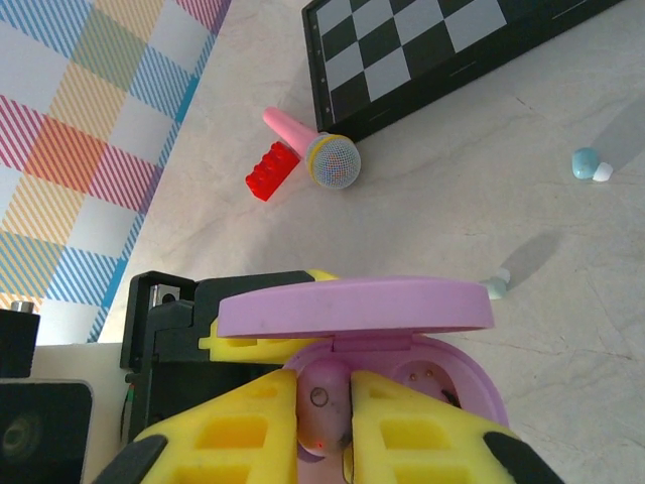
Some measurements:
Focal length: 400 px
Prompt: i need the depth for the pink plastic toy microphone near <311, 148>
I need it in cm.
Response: 37.2 centimetres

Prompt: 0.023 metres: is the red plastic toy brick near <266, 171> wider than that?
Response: yes

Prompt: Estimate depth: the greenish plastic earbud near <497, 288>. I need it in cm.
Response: 27.9 centimetres

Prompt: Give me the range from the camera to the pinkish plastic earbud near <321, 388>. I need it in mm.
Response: 85 millimetres

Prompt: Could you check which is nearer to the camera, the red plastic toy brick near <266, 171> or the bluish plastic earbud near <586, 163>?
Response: the bluish plastic earbud

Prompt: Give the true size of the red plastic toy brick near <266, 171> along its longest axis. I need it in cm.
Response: 6.6 centimetres

